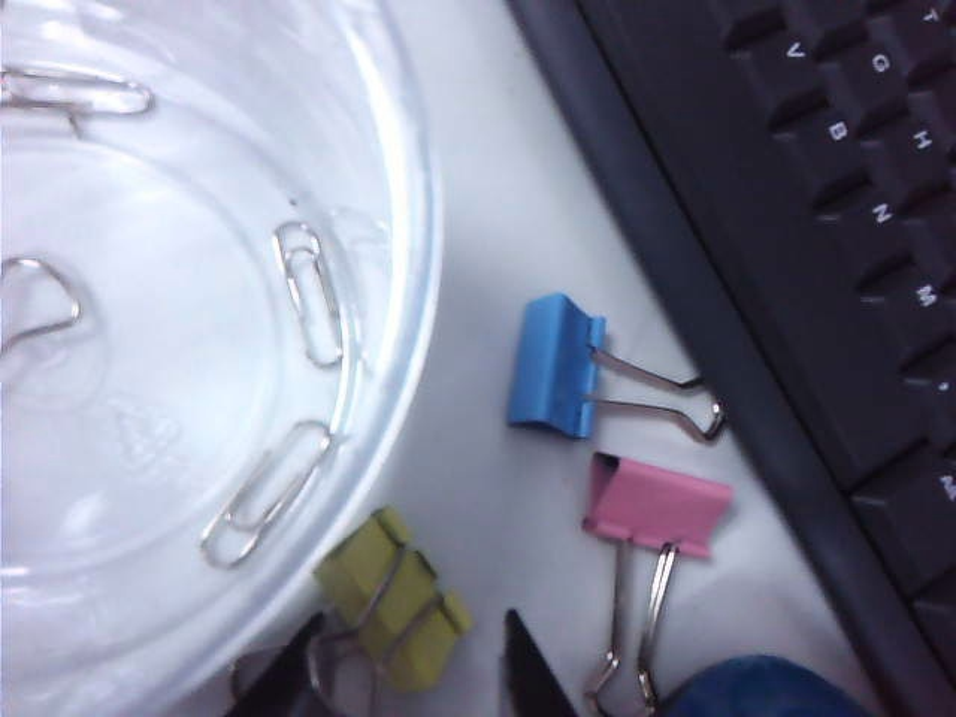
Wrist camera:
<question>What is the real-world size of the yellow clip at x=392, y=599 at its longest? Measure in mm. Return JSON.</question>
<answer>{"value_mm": 27}</answer>
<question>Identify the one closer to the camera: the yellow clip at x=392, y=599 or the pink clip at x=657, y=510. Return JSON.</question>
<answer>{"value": "yellow clip"}</answer>
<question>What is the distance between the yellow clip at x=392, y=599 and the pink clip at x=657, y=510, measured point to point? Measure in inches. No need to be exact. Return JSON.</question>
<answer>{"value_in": 2}</answer>
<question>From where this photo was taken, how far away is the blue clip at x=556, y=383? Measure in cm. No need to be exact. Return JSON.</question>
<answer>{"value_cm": 13}</answer>
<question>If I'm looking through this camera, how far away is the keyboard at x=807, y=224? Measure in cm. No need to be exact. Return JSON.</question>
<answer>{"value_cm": 14}</answer>
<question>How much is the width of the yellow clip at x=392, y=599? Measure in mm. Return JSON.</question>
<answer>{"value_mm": 17}</answer>
